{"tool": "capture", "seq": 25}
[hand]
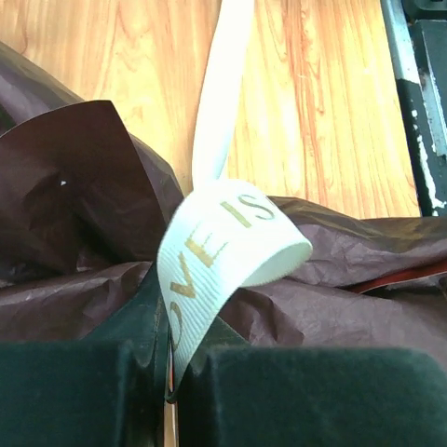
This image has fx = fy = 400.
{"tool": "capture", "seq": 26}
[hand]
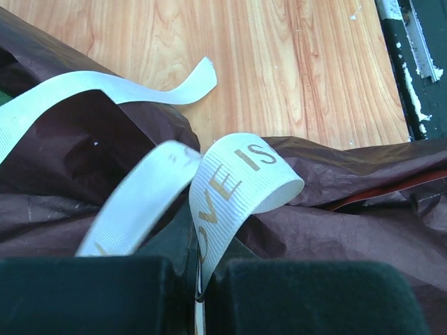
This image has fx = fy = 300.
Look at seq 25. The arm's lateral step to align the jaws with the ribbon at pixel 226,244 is one centimetre to the right.
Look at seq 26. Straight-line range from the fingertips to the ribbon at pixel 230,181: seven centimetres.
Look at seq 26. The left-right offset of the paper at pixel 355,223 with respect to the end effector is seven centimetres to the right.
